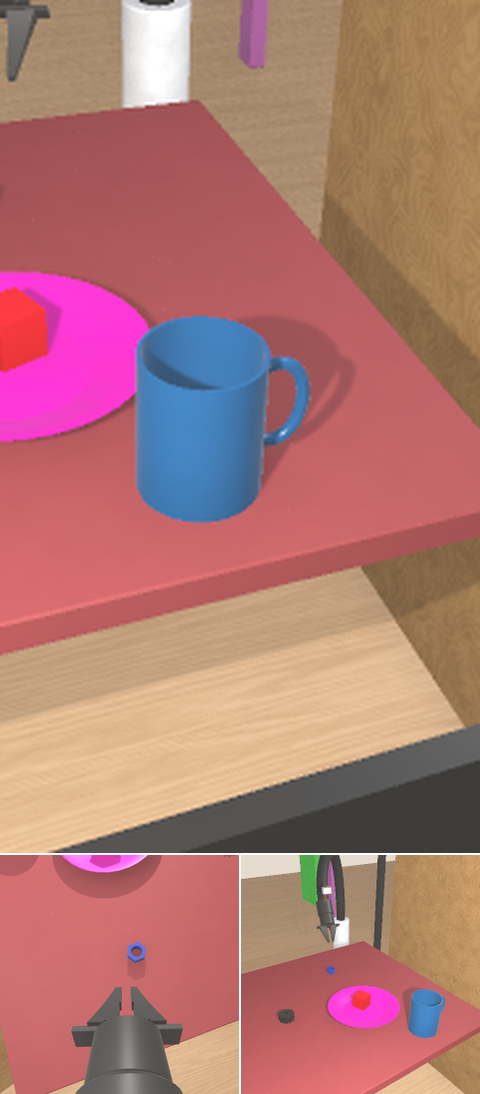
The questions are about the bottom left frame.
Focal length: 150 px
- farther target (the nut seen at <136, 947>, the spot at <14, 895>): spot at <14, 895>
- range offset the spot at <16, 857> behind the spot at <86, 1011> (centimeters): 7
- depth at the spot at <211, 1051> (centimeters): 81
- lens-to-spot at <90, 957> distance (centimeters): 31
